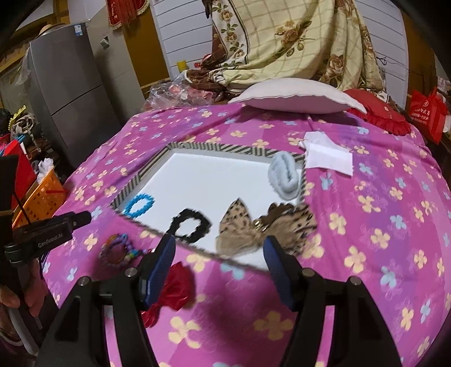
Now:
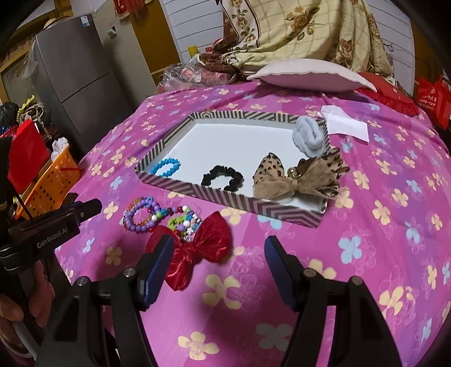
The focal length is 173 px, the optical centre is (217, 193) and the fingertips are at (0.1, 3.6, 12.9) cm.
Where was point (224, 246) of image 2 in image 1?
[185, 296]
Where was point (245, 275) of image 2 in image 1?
[205, 321]
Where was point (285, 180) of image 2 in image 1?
[249, 234]
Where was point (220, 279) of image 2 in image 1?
[183, 321]
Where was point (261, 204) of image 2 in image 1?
[221, 259]
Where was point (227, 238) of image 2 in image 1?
[188, 289]
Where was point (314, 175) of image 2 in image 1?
[279, 230]
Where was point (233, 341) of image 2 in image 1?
out of view
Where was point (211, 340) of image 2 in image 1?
out of view
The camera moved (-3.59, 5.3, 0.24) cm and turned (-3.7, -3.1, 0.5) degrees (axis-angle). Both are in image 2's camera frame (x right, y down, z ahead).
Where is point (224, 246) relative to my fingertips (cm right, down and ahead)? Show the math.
In image 1: (185, 296)
Lens distortion: too large to triangulate
Depth: about 18.9 cm
Right of the camera: about 0.7 cm
Down from the camera: about 6.0 cm
Offset = (right, down, depth) - fingertips = (0.7, 6.0, 18.9) - (0.1, 3.6, 12.9) = (0.6, 2.4, 6.0) cm
Between the fingers? no
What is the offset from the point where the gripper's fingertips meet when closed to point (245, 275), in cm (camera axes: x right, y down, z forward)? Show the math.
In image 1: (205, 321)
Lens distortion: too large to triangulate
Depth: about 17.9 cm
Right of the camera: about 3.2 cm
Down from the camera: about 9.4 cm
Offset = (right, down, depth) - fingertips = (3.2, 9.4, 17.9) - (0.1, 3.6, 12.9) = (3.1, 5.8, 5.0) cm
Between the fingers? no
